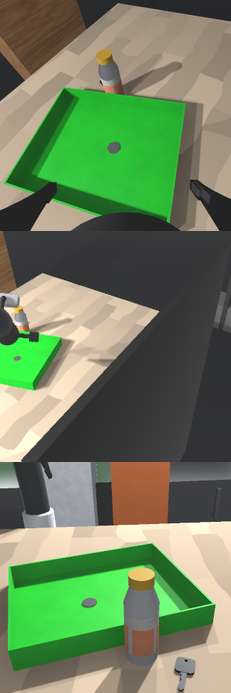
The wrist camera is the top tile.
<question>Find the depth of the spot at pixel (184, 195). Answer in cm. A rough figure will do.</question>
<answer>28cm.</answer>
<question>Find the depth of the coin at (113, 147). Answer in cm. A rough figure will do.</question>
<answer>35cm.</answer>
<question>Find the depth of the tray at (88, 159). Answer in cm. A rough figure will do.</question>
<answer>35cm.</answer>
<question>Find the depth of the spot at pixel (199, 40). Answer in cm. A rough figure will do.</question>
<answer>49cm.</answer>
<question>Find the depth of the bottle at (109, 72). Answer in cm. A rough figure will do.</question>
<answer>35cm.</answer>
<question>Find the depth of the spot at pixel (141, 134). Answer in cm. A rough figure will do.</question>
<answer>35cm.</answer>
